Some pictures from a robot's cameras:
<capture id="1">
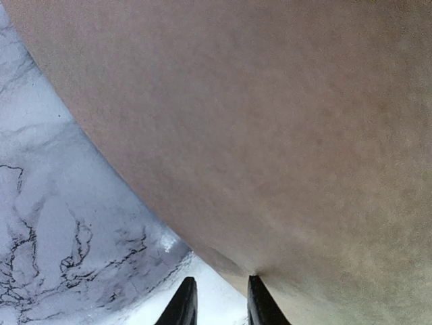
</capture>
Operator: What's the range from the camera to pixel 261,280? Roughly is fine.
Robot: Roughly 0.09 m from the viewpoint.
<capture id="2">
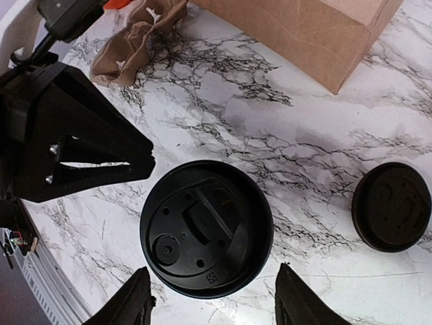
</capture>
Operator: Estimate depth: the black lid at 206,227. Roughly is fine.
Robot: Somewhere near 0.13 m.
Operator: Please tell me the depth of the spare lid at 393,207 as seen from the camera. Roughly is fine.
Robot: About 0.18 m from the camera.
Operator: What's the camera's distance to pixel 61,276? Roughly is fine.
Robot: Roughly 0.31 m from the viewpoint.
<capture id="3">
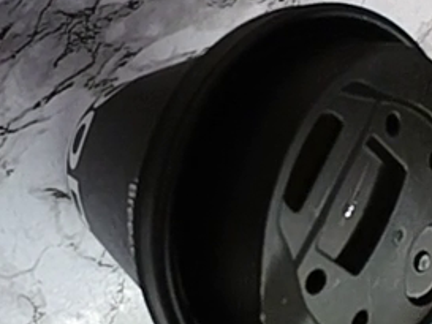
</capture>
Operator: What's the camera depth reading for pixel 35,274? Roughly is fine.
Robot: 0.19 m from the camera.
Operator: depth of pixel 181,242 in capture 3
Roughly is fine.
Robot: Close to 0.10 m.
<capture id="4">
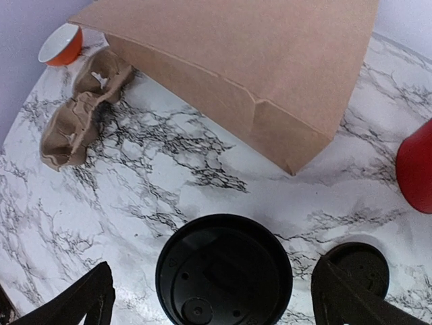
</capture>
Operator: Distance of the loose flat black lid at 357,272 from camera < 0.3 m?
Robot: yes
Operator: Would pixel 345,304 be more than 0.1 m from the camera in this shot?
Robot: no
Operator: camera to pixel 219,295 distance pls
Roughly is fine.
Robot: Its depth is about 0.12 m.
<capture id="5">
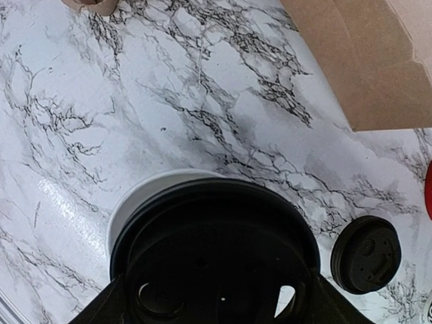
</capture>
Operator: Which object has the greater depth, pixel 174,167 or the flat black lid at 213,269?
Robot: Pixel 174,167.
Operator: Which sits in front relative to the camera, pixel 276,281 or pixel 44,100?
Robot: Pixel 276,281 sits closer.
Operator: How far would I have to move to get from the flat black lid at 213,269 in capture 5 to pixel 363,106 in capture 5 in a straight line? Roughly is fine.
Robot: Estimated: 0.21 m.
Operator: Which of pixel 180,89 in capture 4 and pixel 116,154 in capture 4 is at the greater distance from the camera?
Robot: Farther: pixel 116,154 in capture 4
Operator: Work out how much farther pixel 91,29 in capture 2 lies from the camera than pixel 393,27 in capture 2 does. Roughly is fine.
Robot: by 0.23 m
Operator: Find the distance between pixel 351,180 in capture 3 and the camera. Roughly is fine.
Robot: Its depth is about 0.10 m.
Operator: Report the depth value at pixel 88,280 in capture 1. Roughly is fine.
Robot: Pixel 88,280 in capture 1 sits about 0.09 m away.
